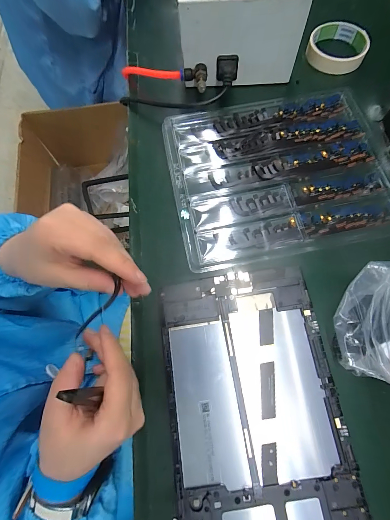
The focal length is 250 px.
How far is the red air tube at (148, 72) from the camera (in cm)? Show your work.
Opposite edges: (121, 72), (181, 74)
Real size ≈ 9.0 cm
Size in pixels = √((181 − 121)² + (74 − 72)²) = 60 px
Depth = focal length × real size / size in pixels = 250 × 9.0 / 60 = 37.5 cm
